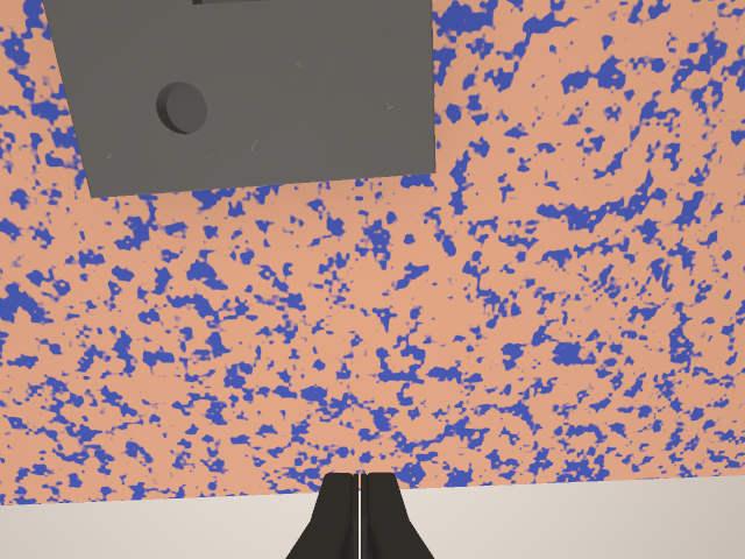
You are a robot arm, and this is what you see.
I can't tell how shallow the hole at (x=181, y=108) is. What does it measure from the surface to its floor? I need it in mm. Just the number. 9
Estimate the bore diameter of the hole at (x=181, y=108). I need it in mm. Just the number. 14
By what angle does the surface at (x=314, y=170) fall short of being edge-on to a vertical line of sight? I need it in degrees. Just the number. 90
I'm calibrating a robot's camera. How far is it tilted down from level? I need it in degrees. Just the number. 71
